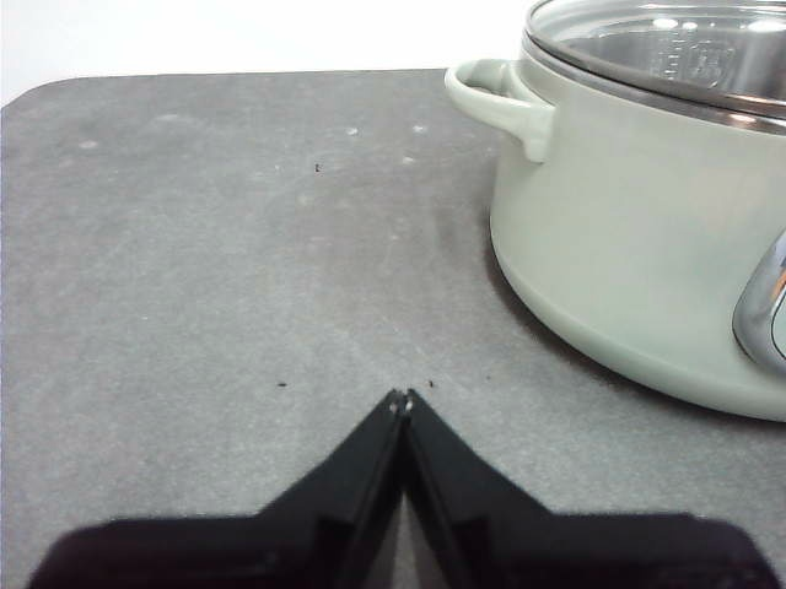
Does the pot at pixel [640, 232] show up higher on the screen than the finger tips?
yes
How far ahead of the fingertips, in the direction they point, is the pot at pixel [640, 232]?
3.5 inches
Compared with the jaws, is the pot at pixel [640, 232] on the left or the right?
right
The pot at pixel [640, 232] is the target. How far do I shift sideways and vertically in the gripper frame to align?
3.5 inches to the right, 0.8 inches up
